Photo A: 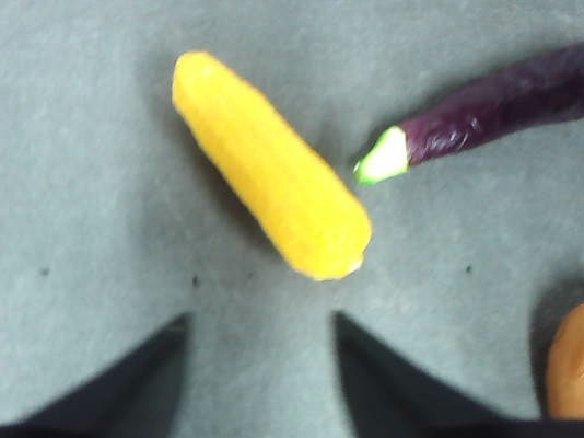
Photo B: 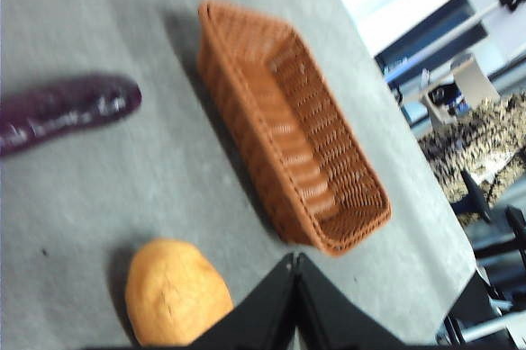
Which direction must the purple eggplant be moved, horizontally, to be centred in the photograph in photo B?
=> right
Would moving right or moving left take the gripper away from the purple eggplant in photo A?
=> left
